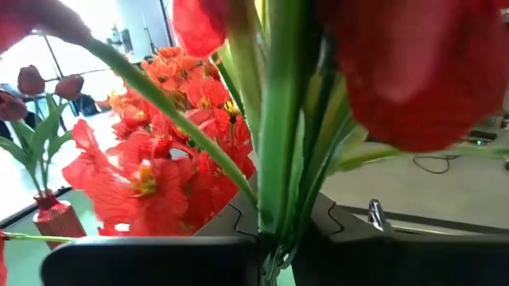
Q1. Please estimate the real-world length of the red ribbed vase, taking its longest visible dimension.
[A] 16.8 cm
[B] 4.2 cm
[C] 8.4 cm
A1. C

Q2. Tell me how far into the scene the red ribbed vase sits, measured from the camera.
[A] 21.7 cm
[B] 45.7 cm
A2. B

